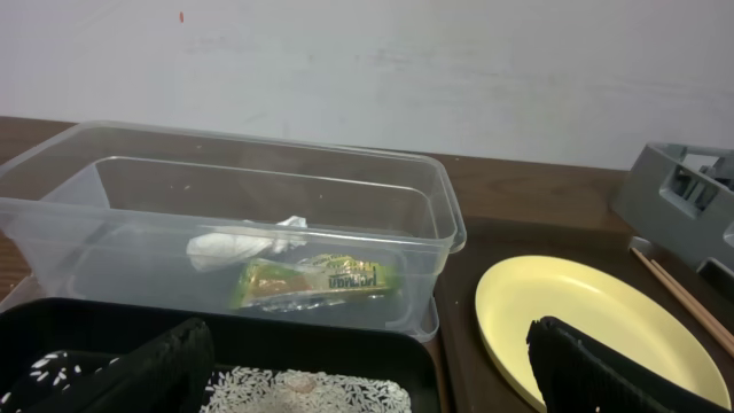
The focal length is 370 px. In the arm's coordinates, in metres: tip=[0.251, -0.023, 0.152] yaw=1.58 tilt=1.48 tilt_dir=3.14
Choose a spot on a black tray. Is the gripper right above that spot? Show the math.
Black tray: pixel (54, 325)
Spot straight below the gripper: below the picture
Error right in the picture ≈ -0.186 m
Error up in the picture ≈ 0.100 m
Picture right, in the arm's axes = (cos(yaw), sin(yaw)) = (cos(1.58), sin(1.58)) = (-0.009, 1.000)
Picture up, in the arm's axes = (-sin(yaw), cos(yaw)) = (-1.000, -0.009)
Move = error right × picture right + error up × picture up = -0.186 × (-0.009, 1.000) + 0.100 × (-1.000, -0.009) = (-0.098, -0.187) m
New position = tip + move = (0.251, -0.023) + (-0.098, -0.187) = (0.153, -0.210) m
Distance to move = √((-0.098)² + (-0.187)²) = 0.211 m
Lined up (within 0.02 m)? 0.211 ≥ 0.02, so no
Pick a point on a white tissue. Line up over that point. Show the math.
White tissue: pixel (218, 250)
Spot straight below the gripper: below the picture
Error right in the picture ≈ -0.090 m
Error up in the picture ≈ 0.134 m
Picture right, in the arm's axes = (cos(yaw), sin(yaw)) = (cos(1.58), sin(1.58)) = (-0.009, 1.000)
Picture up, in the arm's axes = (-sin(yaw), cos(yaw)) = (-1.000, -0.009)
Move = error right × picture right + error up × picture up = -0.090 × (-0.009, 1.000) + 0.134 × (-1.000, -0.009) = (-0.133, -0.091) m
New position = tip + move = (0.251, -0.023) + (-0.133, -0.091) = (0.118, -0.114) m
Distance to move = √((-0.133)² + (-0.091)²) = 0.161 m
Already lined up (within 0.02 m)? 0.161 ≥ 0.02, so no
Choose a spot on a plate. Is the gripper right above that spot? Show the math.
Plate: pixel (533, 287)
Spot straight below the gripper: below the picture
Error right in the picture ≈ 0.182 m
Error up in the picture ≈ 0.203 m
Picture right, in the arm's axes = (cos(yaw), sin(yaw)) = (cos(1.58), sin(1.58)) = (-0.009, 1.000)
Picture up, in the arm's axes = (-sin(yaw), cos(yaw)) = (-1.000, -0.009)
Move = error right × picture right + error up × picture up = 0.182 × (-0.009, 1.000) + 0.203 × (-1.000, -0.009) = (-0.205, 0.180) m
New position = tip + move = (0.251, -0.023) + (-0.205, 0.180) = (0.046, 0.157) m
Distance to move = √((-0.205)² + 0.180²) = 0.273 m
Lined up (within 0.02 m)? 0.273 ≥ 0.02, so no
